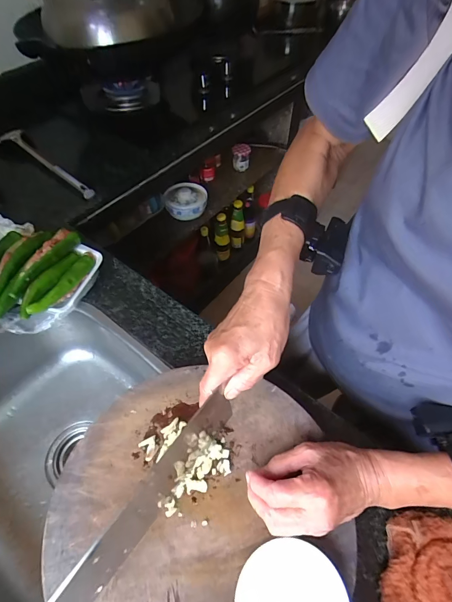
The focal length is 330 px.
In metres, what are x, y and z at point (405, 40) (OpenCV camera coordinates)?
(0.127, -0.185, 0.232)

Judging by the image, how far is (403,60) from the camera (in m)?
0.245

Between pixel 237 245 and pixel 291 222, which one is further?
pixel 237 245

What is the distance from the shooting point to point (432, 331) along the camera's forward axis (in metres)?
0.313

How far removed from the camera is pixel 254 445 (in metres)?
0.375

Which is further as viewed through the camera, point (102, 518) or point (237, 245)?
point (237, 245)

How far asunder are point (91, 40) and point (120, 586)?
0.948 m

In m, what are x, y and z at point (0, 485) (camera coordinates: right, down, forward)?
(-0.366, 0.300, 0.529)

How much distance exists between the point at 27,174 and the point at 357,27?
78.5 cm

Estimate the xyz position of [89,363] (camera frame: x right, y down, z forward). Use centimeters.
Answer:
(-26.8, 12.3, 64.2)

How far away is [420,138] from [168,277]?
1.143 m

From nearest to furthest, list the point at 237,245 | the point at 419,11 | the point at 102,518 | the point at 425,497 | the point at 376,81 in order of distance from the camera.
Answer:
the point at 419,11
the point at 376,81
the point at 425,497
the point at 102,518
the point at 237,245

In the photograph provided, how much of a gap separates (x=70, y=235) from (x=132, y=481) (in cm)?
41.0

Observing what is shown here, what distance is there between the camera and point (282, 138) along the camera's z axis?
51.41 inches

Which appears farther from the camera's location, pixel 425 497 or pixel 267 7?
pixel 267 7

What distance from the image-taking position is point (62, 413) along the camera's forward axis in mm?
595

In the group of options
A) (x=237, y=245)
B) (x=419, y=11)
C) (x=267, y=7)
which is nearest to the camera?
(x=419, y=11)

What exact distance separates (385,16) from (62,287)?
19.63 inches

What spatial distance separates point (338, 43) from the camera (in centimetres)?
28.6

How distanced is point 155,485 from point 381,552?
0.251 metres

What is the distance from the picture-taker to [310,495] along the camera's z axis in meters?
0.284

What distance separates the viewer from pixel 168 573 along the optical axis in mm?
311

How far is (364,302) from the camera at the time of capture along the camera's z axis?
36.1 cm
